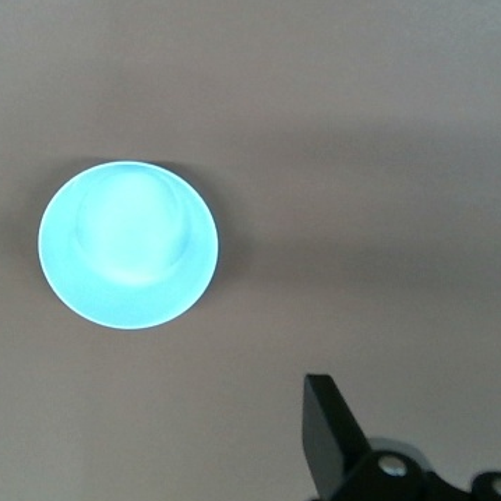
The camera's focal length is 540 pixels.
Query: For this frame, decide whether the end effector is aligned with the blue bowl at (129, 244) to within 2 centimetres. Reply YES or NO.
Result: NO
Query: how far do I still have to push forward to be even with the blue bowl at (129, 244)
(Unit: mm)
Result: About 241 millimetres, forward only.
